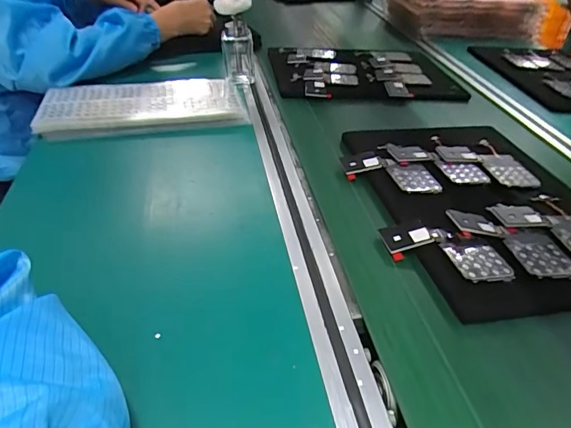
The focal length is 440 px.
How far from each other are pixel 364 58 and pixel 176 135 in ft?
1.554

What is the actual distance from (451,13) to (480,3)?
3.13 inches

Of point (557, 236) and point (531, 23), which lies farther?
point (531, 23)

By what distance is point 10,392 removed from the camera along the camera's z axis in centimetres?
22.9

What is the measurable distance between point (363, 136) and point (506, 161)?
0.647 ft

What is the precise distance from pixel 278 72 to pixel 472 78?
35.3cm

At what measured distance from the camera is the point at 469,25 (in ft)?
3.477

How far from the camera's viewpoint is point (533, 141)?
2.546 feet

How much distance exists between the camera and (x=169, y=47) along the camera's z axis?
86.6 centimetres

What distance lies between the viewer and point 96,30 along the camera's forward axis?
82.3 centimetres

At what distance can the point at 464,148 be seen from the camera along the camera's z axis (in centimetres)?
60.7

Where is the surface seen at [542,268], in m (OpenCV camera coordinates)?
(0.249, 0.053, 0.427)

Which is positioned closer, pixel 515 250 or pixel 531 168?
pixel 515 250

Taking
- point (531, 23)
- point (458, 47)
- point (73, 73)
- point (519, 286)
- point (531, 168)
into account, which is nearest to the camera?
point (519, 286)

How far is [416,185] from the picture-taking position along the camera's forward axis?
0.533 metres

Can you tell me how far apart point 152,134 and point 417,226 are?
394 mm

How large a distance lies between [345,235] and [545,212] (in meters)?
0.230

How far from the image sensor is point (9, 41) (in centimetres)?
69.6

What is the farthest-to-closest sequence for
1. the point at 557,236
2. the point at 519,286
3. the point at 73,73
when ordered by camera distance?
the point at 73,73 > the point at 557,236 > the point at 519,286

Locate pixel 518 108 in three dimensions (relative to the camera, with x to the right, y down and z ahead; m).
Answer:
(0.415, -0.188, 0.786)

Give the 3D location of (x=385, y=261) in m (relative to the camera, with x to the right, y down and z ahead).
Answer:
(0.101, 0.048, 0.446)

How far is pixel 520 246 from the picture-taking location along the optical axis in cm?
44.7
